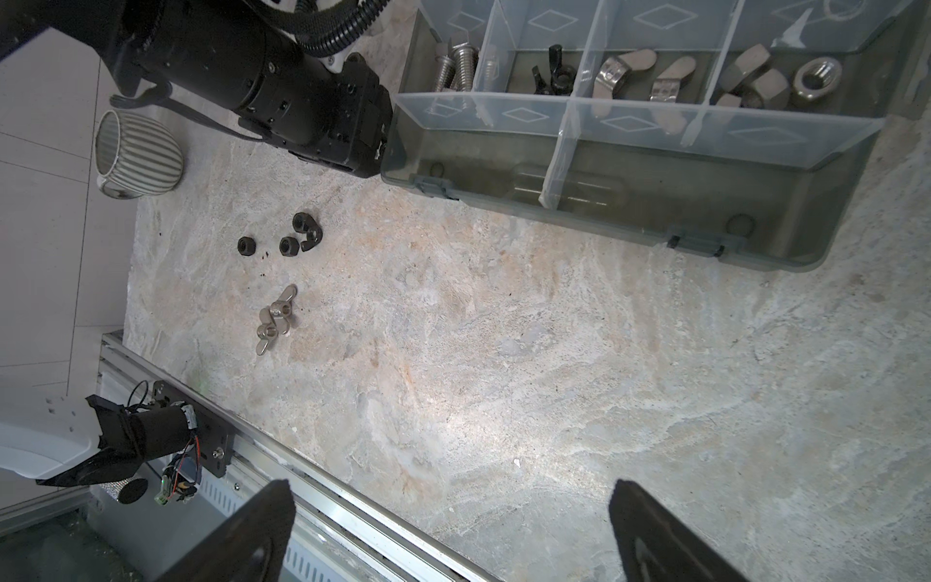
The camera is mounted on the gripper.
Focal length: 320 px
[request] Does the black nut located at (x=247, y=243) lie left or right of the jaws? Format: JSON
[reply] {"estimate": "left"}
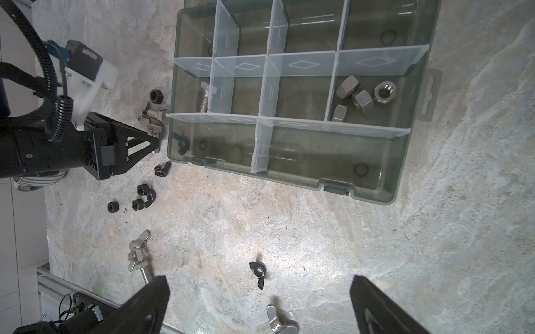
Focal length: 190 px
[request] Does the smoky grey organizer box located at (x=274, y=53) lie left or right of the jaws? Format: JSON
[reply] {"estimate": "right"}
